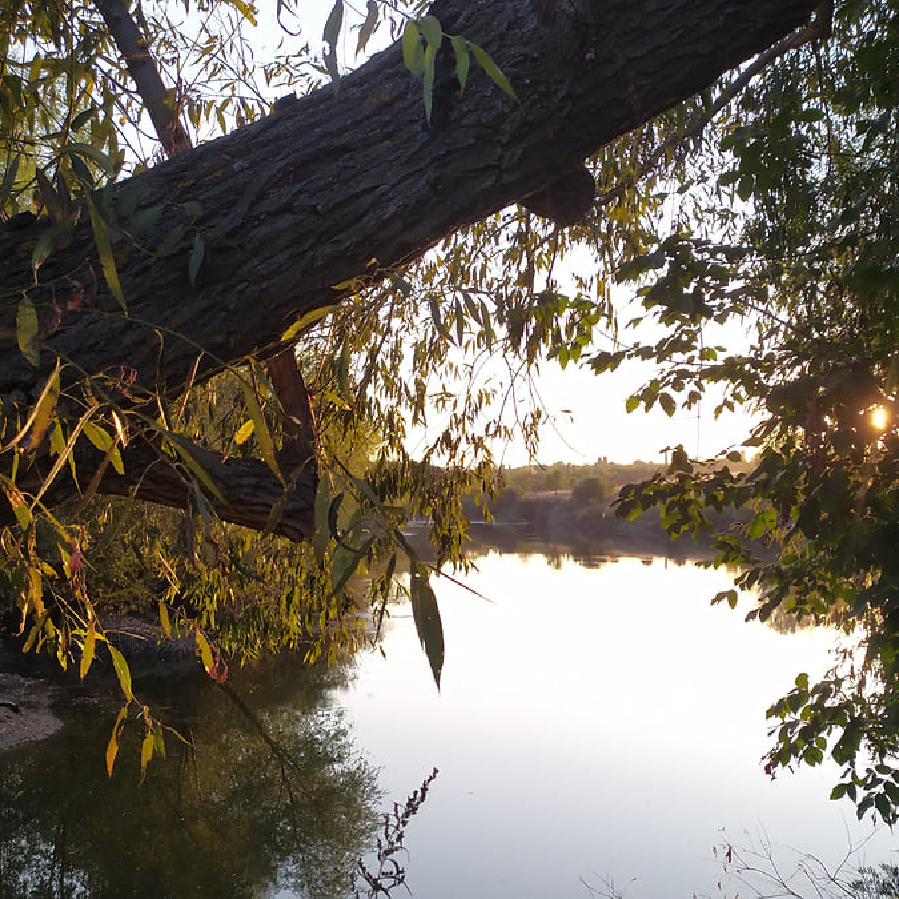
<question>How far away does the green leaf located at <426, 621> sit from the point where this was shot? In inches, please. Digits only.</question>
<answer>36.7</answer>
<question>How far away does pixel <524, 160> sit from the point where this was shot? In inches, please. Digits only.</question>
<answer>44.6</answer>
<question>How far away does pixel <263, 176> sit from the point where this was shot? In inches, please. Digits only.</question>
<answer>44.1</answer>
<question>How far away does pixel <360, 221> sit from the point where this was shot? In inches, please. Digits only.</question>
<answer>44.0</answer>
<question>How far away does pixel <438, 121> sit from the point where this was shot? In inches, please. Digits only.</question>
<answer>44.4</answer>
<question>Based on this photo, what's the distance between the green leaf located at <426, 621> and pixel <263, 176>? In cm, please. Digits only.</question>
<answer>43.3</answer>
